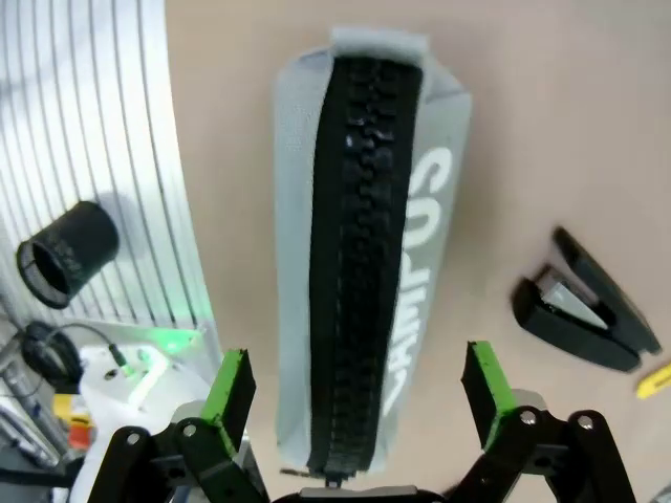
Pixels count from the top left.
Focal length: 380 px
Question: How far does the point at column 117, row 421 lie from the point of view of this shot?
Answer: Around 37.3 cm.

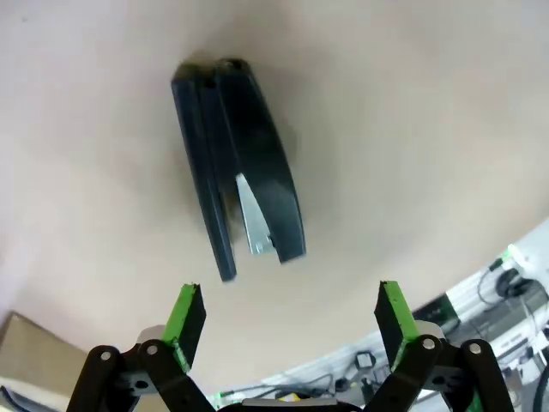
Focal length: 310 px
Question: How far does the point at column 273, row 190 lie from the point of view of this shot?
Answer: Around 15.0 cm.

